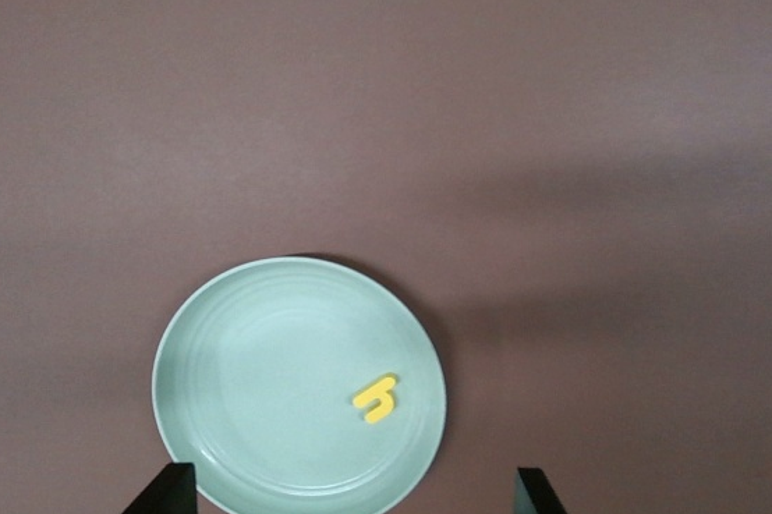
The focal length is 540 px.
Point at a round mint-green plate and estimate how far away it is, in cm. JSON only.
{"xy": [291, 353], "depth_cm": 38.0}
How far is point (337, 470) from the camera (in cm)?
39.3
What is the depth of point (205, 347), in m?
0.377
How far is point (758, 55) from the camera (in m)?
0.330
